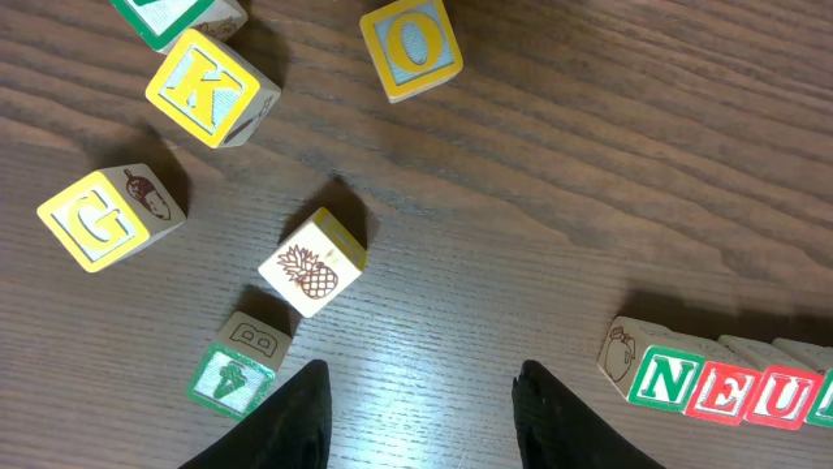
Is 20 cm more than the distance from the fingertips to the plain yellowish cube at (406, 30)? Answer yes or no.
Yes.

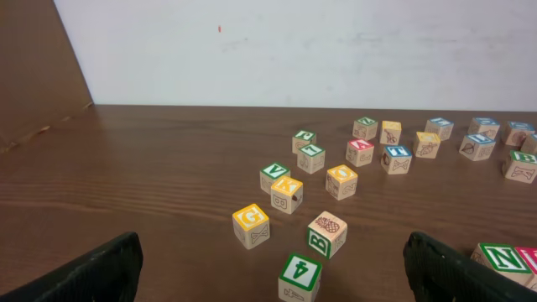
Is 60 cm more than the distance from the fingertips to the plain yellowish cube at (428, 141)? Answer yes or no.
Yes.

